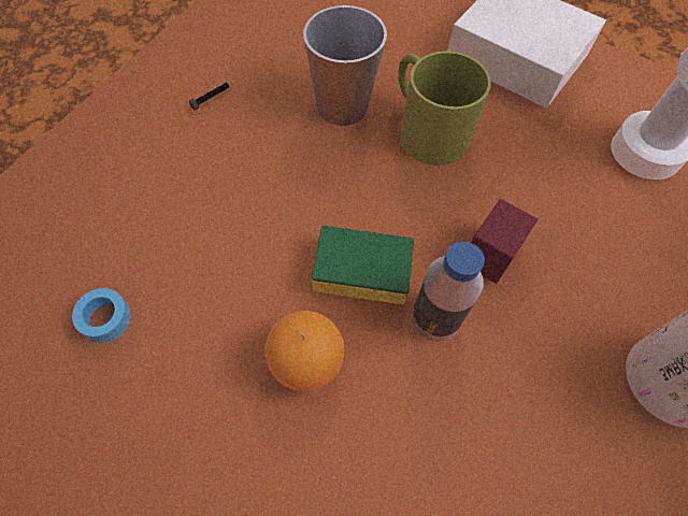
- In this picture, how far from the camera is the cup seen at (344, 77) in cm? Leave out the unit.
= 57.9
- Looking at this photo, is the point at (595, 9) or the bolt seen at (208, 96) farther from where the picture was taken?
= point at (595, 9)
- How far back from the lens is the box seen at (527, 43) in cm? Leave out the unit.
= 65.8
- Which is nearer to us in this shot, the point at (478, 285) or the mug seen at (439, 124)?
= point at (478, 285)
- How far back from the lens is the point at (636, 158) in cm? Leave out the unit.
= 61.5
